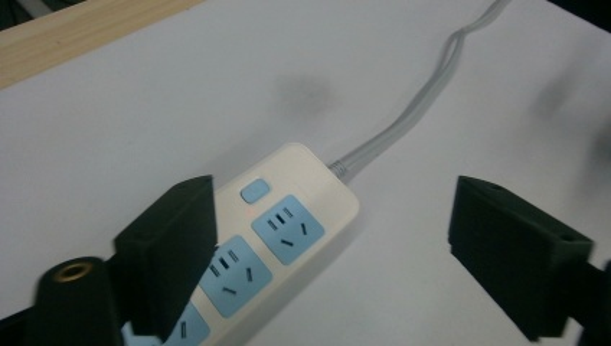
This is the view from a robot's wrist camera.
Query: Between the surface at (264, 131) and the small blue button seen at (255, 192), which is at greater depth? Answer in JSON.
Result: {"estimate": "surface at (264, 131)"}
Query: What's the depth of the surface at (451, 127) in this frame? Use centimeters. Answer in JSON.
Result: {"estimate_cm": 29.3}
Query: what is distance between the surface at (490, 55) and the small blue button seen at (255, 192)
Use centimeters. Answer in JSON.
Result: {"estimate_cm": 31.9}
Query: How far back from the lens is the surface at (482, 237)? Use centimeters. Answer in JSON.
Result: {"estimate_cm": 8.2}
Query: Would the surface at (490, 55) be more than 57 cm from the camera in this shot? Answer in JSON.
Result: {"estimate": false}
